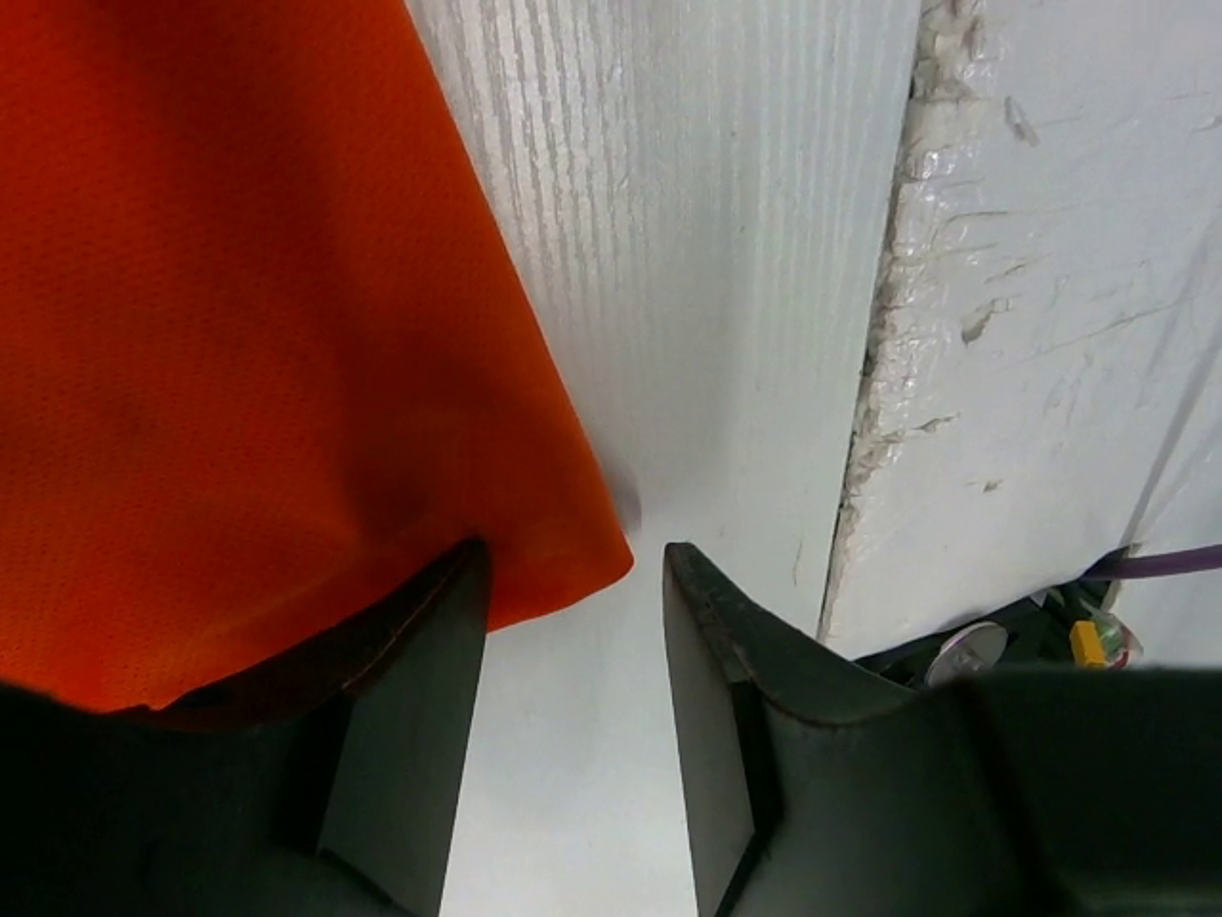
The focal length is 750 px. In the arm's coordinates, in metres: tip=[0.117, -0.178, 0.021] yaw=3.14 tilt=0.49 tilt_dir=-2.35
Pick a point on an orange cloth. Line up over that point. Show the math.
Orange cloth: pixel (281, 383)
Going straight down, the gripper lands at: (574, 553)
Gap right in the picture ≈ -0.046 m
Gap up in the picture ≈ 0.046 m
Picture right, in the arm's axes = (cos(yaw), sin(yaw)) = (cos(3.14), sin(3.14)) = (-1.000, 0.002)
Picture up, in the arm's axes = (-sin(yaw), cos(yaw)) = (-0.002, -1.000)
Move = gap right × picture right + gap up × picture up = -0.046 × (-1.000, 0.002) + 0.046 × (-0.002, -1.000) = (0.046, -0.046) m
Goal = tip + move = (0.117, -0.178) + (0.046, -0.046) = (0.163, -0.224) m
Length of the move = √(0.046² + (-0.046)²) = 0.065 m
Lined up before the move (within 0.02 m)? 0.065 ≥ 0.02, so no
